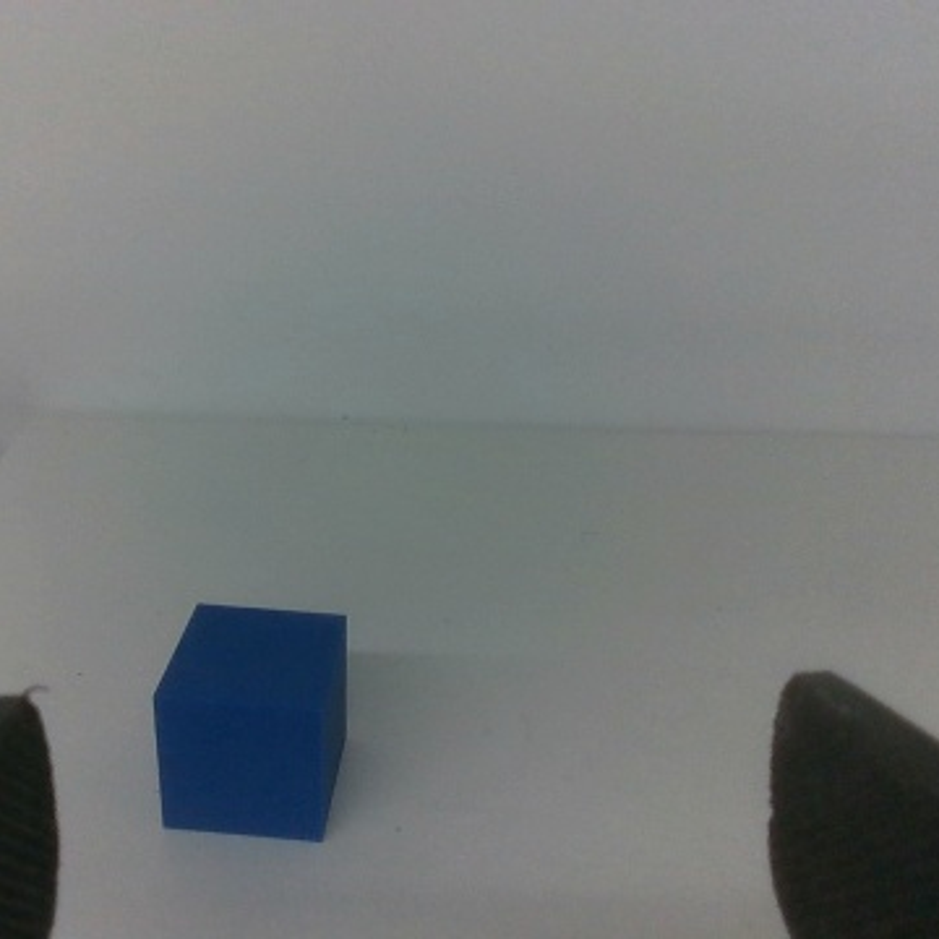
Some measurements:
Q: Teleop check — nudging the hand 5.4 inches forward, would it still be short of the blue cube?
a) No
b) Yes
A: b) Yes
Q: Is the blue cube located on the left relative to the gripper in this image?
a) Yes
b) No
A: a) Yes
